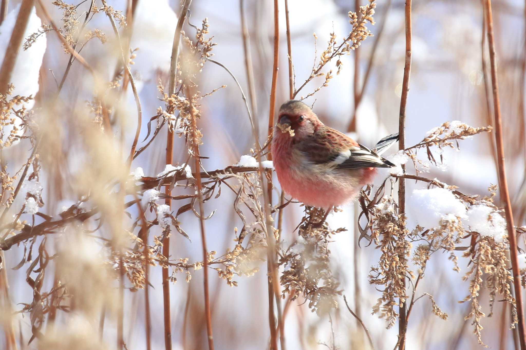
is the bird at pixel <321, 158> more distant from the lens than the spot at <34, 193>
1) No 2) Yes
2) Yes
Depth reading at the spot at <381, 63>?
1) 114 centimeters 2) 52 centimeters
2) 52 centimeters
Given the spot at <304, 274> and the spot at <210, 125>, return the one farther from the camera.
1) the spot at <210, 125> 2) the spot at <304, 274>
1) the spot at <210, 125>
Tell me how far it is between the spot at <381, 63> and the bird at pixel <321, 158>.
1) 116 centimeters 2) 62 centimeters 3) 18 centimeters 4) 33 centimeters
3) 18 centimeters
